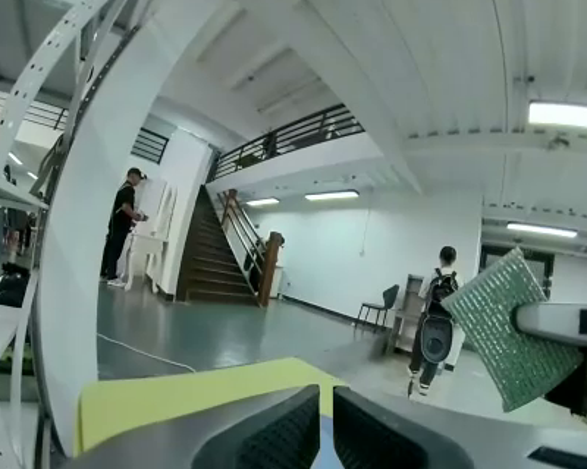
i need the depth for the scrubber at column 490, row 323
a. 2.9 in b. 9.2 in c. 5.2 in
c. 5.2 in
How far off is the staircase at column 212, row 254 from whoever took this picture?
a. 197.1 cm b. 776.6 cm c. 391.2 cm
c. 391.2 cm
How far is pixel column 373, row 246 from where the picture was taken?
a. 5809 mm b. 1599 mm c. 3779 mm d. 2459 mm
c. 3779 mm
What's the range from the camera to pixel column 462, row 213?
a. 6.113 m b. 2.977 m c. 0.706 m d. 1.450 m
b. 2.977 m
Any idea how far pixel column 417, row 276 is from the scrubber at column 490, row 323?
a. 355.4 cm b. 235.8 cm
a. 355.4 cm
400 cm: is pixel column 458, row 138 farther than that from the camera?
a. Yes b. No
b. No
